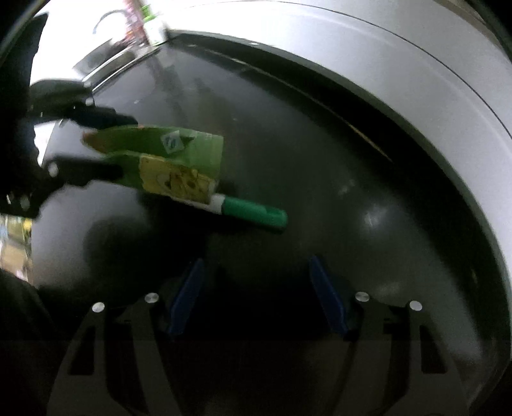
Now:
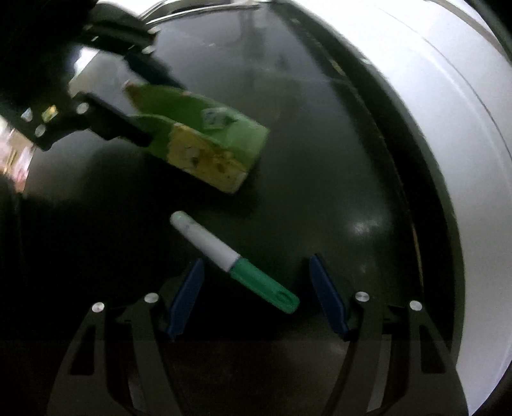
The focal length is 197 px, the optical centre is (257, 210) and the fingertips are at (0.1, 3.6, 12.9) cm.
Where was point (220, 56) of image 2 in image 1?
[149, 104]
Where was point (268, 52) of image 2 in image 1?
[184, 82]
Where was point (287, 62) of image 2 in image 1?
[202, 81]
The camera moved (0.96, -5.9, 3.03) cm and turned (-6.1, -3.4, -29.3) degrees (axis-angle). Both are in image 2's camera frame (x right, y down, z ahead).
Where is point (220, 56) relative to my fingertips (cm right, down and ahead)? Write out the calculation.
In image 1: (149, 104)
Lens distortion: too large to triangulate
Estimated depth ≈ 20.3 cm
Right of the camera ≈ -5.0 cm
Down from the camera ≈ -20.9 cm
From the fingertips = (right, down, depth) − fingertips = (-5.0, -20.9, 20.3) − (0.1, 3.6, 12.9) = (-5.1, -24.5, 7.4) cm
Between the fingers? no
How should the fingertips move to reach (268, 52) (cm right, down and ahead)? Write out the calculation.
In image 1: (184, 82)
Lens distortion: too large to triangulate
Estimated depth ≈ 20.9 cm
Right of the camera ≈ 1.5 cm
Down from the camera ≈ -22.0 cm
From the fingertips = (right, down, depth) − fingertips = (1.5, -22.0, 20.9) − (0.1, 3.6, 12.9) = (1.4, -25.6, 8.0) cm
Between the fingers? no
